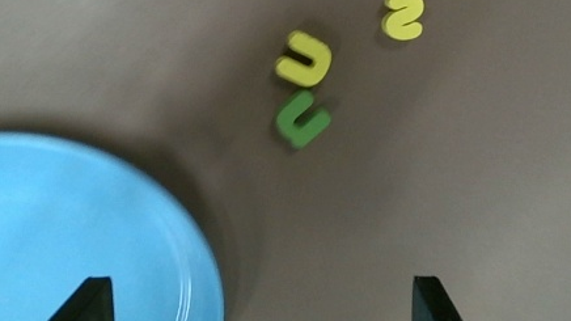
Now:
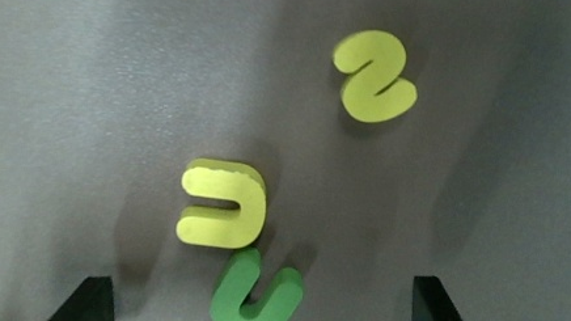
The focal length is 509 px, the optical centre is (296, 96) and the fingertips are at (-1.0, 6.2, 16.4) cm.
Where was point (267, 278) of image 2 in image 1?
[312, 108]
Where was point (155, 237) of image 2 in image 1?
[256, 67]
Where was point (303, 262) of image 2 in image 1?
[330, 106]
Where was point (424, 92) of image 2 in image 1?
[426, 31]
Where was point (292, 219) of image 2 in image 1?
[333, 80]
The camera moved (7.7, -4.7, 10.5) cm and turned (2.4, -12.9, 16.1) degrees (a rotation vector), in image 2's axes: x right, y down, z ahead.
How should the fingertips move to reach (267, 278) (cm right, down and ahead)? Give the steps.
Same point in image 1: (312, 108)
Lens distortion: small
Corrected for the turn = (312, 108) rotated by (-2.4, 12.9, -16.1) degrees = (434, 108)
Shift in y = 108 - 278 = -170 px
Pixels from centre = 108 - 96 = 12 px
Depth = (focal length * move down - pixels from centre * move ahead) / shift = (509 * (-4.7) - 12 * 10.5) / (-170) = (-2392.3 - 126) / (-170) = -2518.3 / (-170) = 14.8 cm
Right of the camera = (x - centre x) * depth / focal length = (267 - 296) * 14.8 / 509 = -0.8 cm
Down from the camera = (y - centre y) * depth / focal length = (278 - 96) * 14.8 / 509 = 5.3 cm
From the fingertips = (right, down, depth) - fingertips = (-0.8, 5.3, 14.8) - (-1.0, 6.2, 16.4) = (0.2, -0.9, -1.6) cm
If I closed now, would that point be between the fingertips? maybe
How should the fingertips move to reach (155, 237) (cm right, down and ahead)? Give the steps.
Same point in image 1: (256, 67)
Lens distortion: small
Corrected for the turn = (256, 67) rotated by (-2.4, 12.9, -16.1) degrees = (366, 84)
Shift in x = 366 - 155 = 211 px
Pixels from centre = 366 - 296 = 70 px
Depth = (focal length * move right - pixels from centre * move ahead) / shift = (509 * 7.7 - 70 * 10.5) / 211 = (3919.3 - 735) / 211 = 3184.3 / 211 = 15.1 cm
Right of the camera = (x - centre x) * depth / focal length = (155 - 296) * 15.1 / 509 = -4.2 cm
Down from the camera = (y - centre y) * depth / focal length = (237 - 96) * 15.1 / 509 = 4.2 cm
From the fingertips = (right, down, depth) - fingertips = (-4.2, 4.2, 15.1) - (-1.0, 6.2, 16.4) = (-3.2, -2.0, -1.3) cm
If I closed now, would that point be between the fingertips? no
